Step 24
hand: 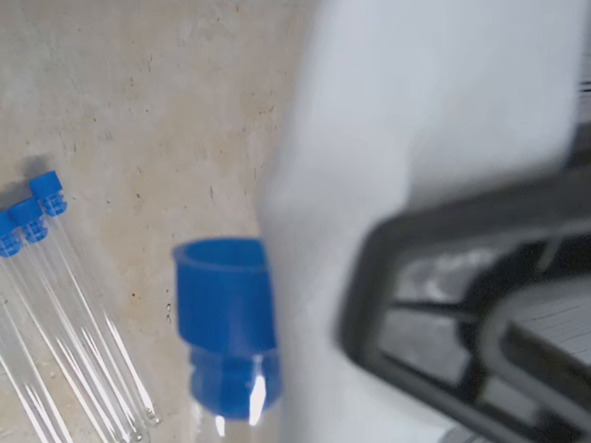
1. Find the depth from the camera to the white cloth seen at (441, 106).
5.0 centimeters
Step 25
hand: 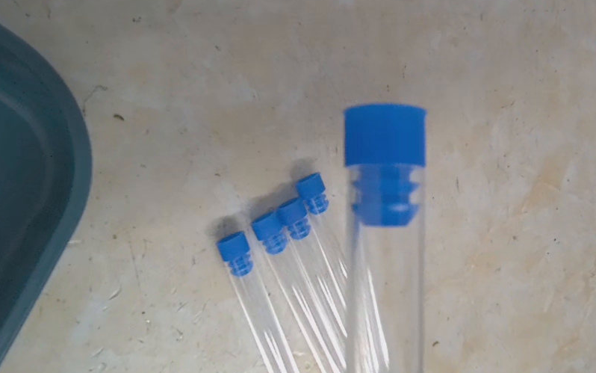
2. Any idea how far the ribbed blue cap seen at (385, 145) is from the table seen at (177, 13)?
22.3 centimeters
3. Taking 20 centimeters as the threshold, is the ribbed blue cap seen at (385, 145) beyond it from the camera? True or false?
false
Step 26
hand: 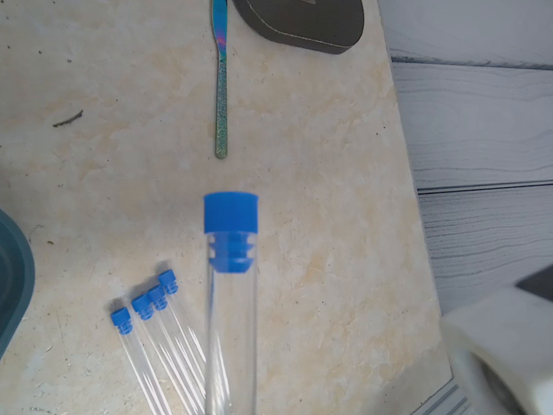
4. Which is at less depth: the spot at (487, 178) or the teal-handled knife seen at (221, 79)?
the teal-handled knife seen at (221, 79)
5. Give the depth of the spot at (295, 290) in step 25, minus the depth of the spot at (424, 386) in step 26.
-25.7 centimeters
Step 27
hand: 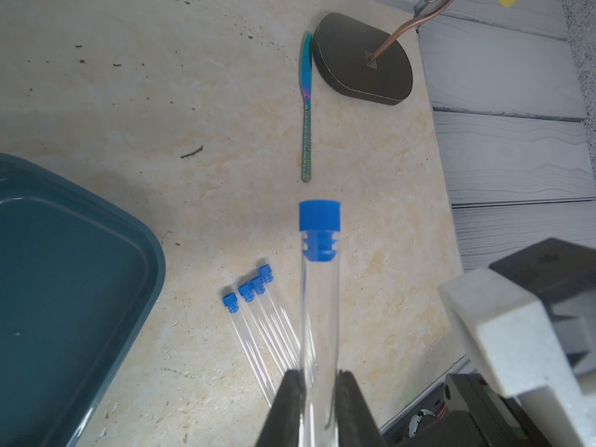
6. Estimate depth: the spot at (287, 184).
36.6 centimeters
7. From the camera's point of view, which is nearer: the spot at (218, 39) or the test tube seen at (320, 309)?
the test tube seen at (320, 309)
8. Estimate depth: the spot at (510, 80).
48.6 centimeters
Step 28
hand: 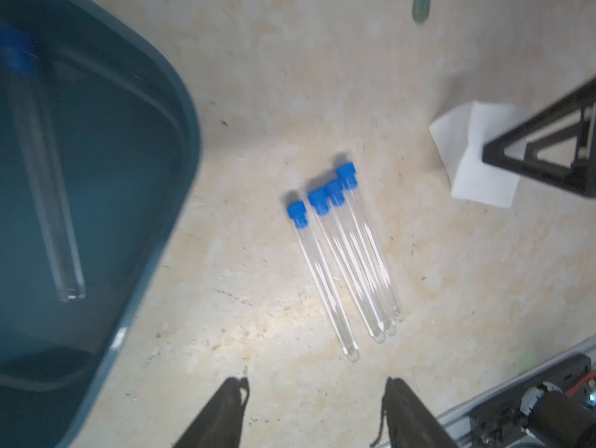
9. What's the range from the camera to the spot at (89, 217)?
19.2 centimeters
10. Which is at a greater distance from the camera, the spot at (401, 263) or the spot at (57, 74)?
the spot at (401, 263)
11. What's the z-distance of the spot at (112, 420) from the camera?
21.4 centimeters
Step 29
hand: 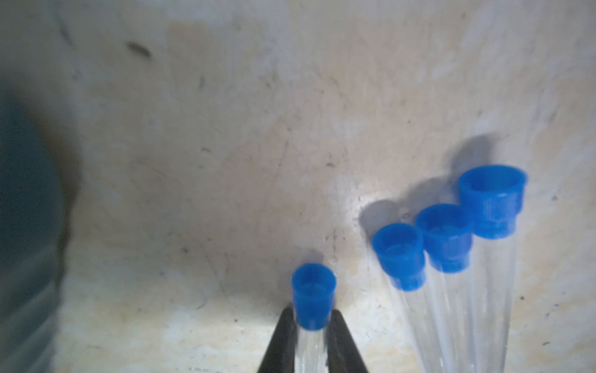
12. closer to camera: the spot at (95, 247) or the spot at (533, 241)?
the spot at (95, 247)
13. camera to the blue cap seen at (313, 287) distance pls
7.7 centimeters
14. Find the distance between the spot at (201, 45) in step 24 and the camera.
35.5 centimeters
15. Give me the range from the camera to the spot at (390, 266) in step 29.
6.9 centimeters
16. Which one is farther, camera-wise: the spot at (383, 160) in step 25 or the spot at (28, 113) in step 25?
the spot at (28, 113) in step 25
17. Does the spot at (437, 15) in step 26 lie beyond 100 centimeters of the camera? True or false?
false
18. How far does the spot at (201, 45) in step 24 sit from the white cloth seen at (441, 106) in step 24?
32.9 centimeters
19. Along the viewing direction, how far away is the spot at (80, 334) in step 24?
28.6 centimeters
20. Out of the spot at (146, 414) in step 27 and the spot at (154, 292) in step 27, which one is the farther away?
the spot at (146, 414) in step 27
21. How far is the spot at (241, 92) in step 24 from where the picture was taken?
37.8 centimeters
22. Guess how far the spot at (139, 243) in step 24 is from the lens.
31.6 centimeters
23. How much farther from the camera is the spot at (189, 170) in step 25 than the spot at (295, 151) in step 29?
21.5 centimeters
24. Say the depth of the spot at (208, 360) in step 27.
28.7 centimeters
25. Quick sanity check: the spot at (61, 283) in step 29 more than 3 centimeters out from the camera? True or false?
true
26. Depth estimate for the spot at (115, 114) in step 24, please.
30.8 centimeters
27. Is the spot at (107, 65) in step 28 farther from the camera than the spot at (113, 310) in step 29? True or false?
true
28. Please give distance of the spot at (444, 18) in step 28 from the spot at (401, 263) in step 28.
21.5 centimeters
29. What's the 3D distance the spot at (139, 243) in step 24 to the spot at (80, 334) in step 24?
6.4 centimeters
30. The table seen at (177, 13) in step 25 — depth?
27.2 centimeters
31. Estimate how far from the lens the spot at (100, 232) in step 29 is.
6.4 centimeters
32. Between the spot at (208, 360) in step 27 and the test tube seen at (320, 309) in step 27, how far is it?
26.2 centimeters
